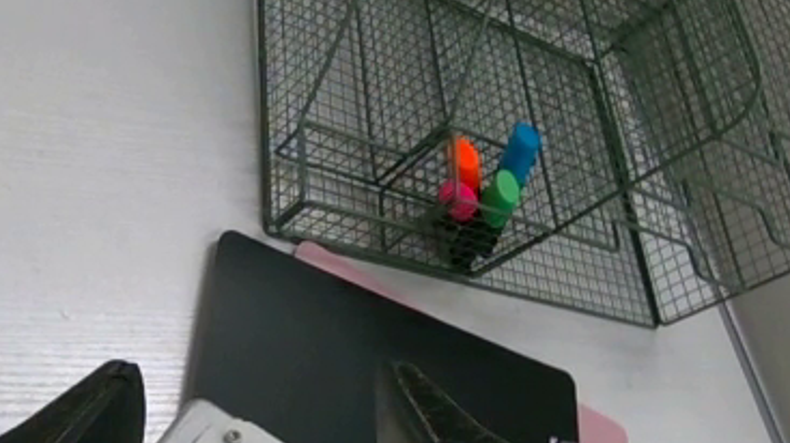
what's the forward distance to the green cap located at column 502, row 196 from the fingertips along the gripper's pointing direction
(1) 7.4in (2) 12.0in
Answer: (2)
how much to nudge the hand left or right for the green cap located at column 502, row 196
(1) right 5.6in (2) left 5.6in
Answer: (1)
